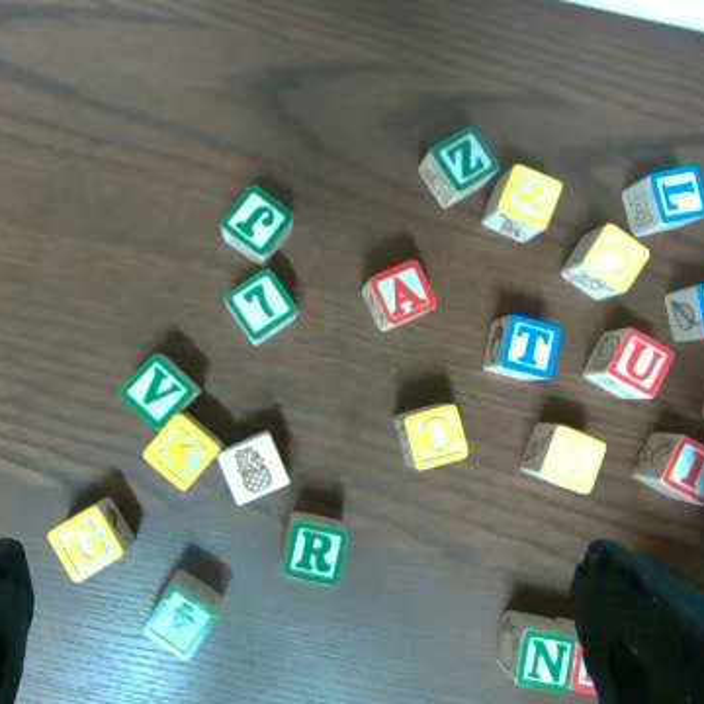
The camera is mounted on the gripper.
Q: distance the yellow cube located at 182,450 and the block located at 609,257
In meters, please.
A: 0.259 m
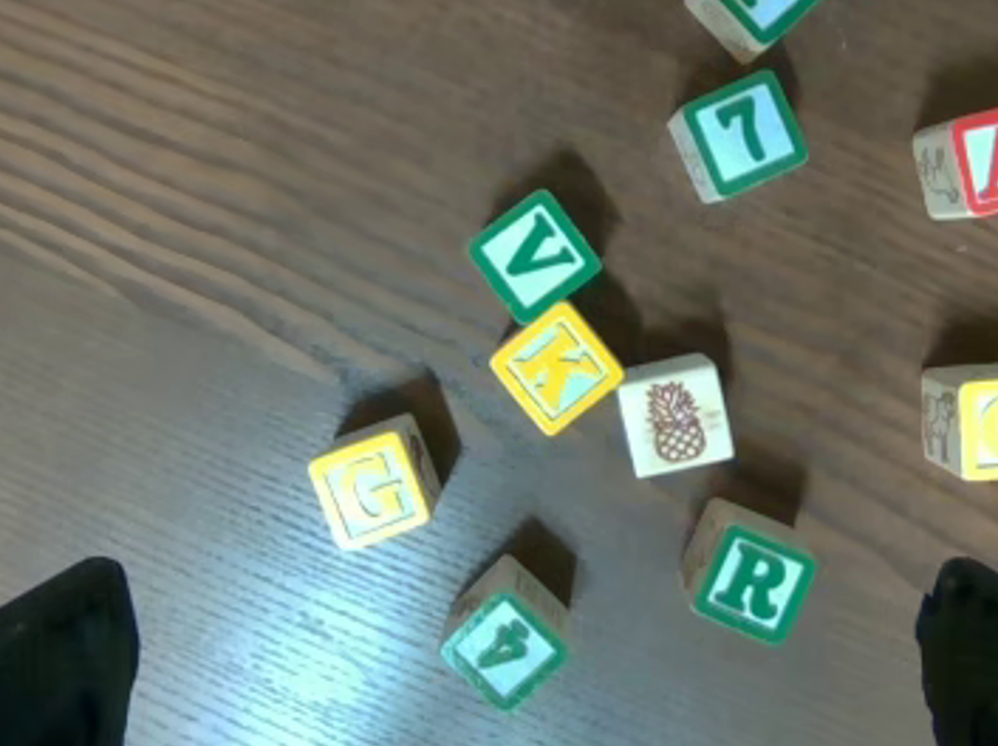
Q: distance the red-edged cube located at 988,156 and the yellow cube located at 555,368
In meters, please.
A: 0.142 m
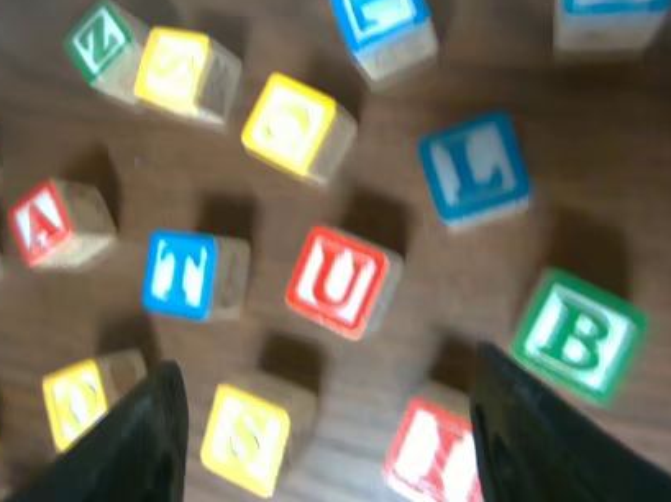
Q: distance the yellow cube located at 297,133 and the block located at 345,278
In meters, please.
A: 0.055 m
